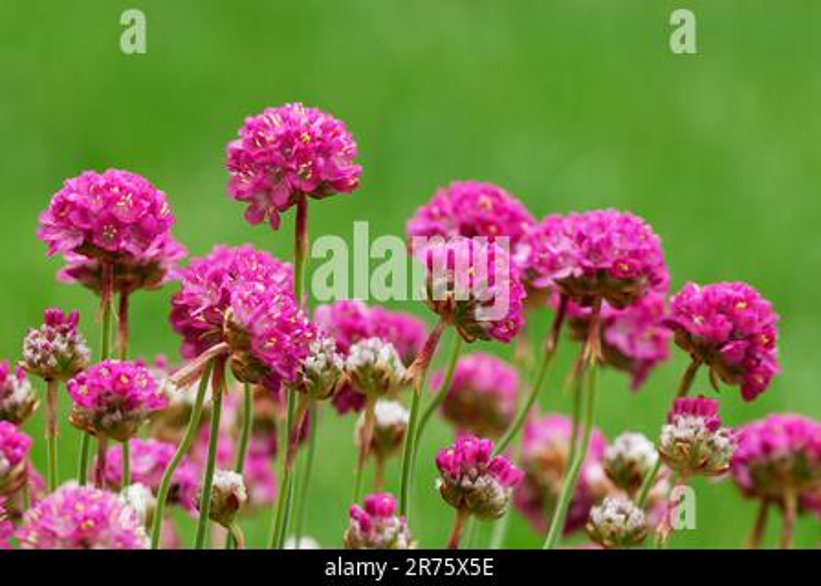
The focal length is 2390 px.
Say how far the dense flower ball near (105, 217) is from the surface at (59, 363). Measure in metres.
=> ~0.028 m
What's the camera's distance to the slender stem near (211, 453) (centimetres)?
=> ~39.7 cm
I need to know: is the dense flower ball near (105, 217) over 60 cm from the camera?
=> nope
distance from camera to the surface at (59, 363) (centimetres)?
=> ~42.1 cm
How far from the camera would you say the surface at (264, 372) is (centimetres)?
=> ~39.5 cm
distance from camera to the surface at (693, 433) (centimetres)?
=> ~43.0 cm
